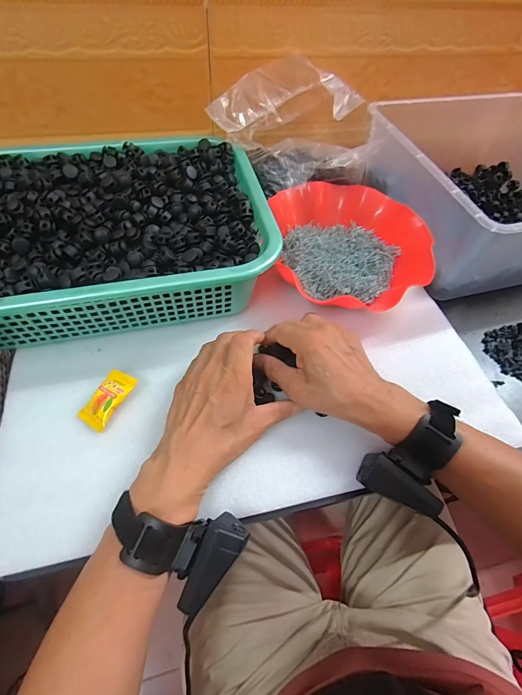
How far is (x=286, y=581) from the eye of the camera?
0.44 m

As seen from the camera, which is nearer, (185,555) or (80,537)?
(185,555)

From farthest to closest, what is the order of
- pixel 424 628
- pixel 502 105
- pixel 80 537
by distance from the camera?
pixel 502 105, pixel 424 628, pixel 80 537

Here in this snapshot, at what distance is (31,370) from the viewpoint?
0.37 metres

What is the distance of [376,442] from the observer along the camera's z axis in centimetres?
33.5

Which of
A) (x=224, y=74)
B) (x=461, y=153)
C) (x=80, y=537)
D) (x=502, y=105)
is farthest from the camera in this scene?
(x=461, y=153)

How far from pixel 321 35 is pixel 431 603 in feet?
2.38

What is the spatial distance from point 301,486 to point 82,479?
0.669ft

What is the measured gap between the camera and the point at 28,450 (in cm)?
32.7

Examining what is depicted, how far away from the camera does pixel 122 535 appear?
25.8 cm

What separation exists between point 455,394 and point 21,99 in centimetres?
61.8

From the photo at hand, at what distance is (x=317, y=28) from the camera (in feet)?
1.42

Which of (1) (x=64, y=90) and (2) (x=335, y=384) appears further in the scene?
(1) (x=64, y=90)

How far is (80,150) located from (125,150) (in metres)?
0.07

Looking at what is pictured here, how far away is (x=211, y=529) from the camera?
26.5 centimetres

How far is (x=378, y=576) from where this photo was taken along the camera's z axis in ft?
1.51

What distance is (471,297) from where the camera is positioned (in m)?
0.49

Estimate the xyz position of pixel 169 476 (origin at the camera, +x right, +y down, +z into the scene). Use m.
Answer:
(-0.073, 0.103, 0.274)

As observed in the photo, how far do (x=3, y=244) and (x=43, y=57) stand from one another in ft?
0.72

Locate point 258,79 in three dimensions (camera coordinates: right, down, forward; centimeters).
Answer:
(-0.4, -35.0, 44.6)

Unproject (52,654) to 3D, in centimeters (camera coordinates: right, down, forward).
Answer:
(-13.6, 20.1, 22.4)

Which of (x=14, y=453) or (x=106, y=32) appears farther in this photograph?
(x=106, y=32)

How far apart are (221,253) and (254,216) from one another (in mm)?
69
